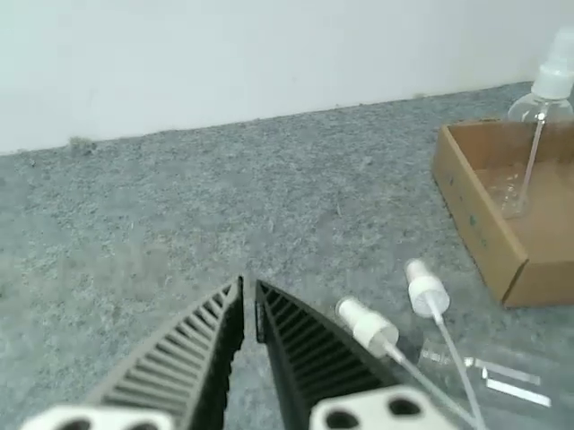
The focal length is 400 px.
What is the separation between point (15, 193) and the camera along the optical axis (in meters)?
0.503

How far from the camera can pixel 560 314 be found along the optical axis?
1.024 feet

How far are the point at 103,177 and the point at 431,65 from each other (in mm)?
483

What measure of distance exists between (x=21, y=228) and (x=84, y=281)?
0.130 m

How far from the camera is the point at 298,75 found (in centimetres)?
59.2

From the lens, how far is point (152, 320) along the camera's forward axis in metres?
0.354

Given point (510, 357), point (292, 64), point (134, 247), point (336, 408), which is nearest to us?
point (336, 408)

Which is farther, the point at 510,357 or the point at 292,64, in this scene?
the point at 292,64

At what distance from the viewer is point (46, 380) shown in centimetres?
32.4

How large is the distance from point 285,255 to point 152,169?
22.8cm

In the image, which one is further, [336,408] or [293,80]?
[293,80]

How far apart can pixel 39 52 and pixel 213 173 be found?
0.978 ft

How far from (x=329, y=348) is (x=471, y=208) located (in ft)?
0.997

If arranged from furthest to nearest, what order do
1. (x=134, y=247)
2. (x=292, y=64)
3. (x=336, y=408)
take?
(x=292, y=64) → (x=134, y=247) → (x=336, y=408)

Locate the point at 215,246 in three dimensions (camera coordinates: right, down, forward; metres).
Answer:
(-0.071, 0.028, 0.410)

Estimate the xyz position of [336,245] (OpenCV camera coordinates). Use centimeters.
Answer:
(5.0, 2.7, 39.6)

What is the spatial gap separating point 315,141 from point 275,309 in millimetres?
427

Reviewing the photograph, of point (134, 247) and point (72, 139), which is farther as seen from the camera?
point (72, 139)

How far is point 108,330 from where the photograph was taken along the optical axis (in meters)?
0.354

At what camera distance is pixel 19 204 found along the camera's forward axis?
0.487 metres

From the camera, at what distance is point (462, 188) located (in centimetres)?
37.4

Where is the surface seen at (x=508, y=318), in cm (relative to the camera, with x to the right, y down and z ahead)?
(17.5, 7.8, 31.8)

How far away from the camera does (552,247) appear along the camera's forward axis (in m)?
0.364
